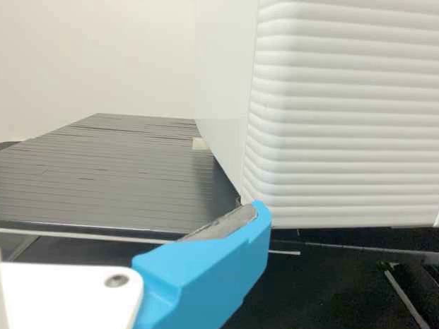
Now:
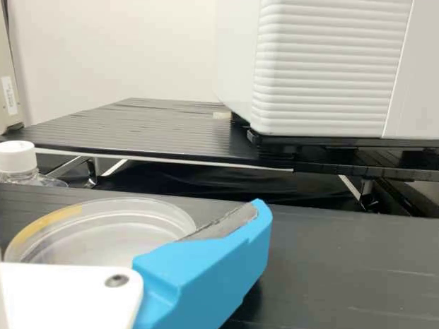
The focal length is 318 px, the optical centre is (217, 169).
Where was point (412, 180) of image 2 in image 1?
out of view
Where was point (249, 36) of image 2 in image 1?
[240, 72]
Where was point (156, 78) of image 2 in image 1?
[127, 91]
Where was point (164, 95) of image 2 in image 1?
[136, 110]
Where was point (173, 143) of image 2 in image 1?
[136, 206]
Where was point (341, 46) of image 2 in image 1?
[387, 103]
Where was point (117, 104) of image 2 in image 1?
[78, 125]
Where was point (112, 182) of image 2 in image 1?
hidden
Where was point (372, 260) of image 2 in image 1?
out of view
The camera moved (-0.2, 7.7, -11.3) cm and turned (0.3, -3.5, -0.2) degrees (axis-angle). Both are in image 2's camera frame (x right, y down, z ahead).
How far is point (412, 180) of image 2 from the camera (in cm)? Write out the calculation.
In image 1: out of view, so can't triangulate
Depth by eye: about 39.3 cm
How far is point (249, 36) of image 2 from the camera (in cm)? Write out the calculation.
In image 1: (240, 72)
Lens distortion: small
Without the rotation = (240, 72) rotated by (-0.3, 3.5, 0.2) degrees = (260, 73)
Shift in y = 73 - 36 = 37 px
Pixels from centre = 73 - 169 = -96 px
Depth = (focal length * move down - pixels from centre * move ahead) / shift = (318 * 7.7 - (-96) * (-11.3)) / 37 = (2448.6 - 1084.8) / 37 = 1363.8 / 37 = 36.9 cm
